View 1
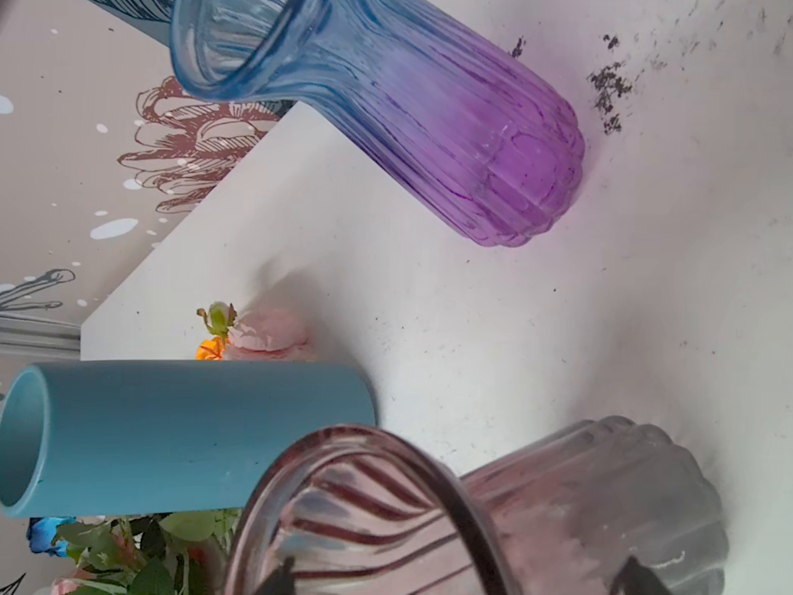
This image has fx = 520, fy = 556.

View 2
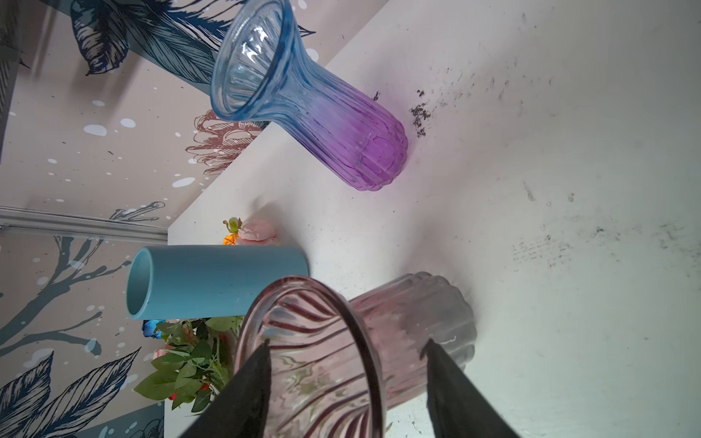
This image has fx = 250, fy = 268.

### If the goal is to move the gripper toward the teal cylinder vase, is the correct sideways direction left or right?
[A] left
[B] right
[A]

